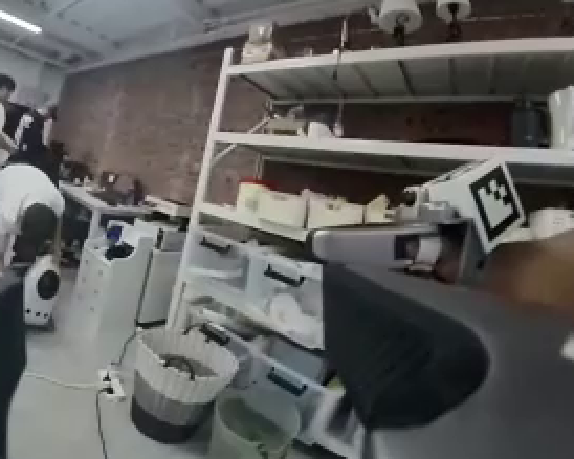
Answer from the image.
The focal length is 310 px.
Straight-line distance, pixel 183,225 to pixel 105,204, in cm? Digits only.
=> 79.1
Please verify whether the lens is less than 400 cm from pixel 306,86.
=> yes
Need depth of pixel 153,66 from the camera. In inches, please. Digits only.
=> 122.9
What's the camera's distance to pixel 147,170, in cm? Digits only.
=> 303.1
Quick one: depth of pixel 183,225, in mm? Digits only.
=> 2404
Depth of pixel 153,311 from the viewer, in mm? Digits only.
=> 2286
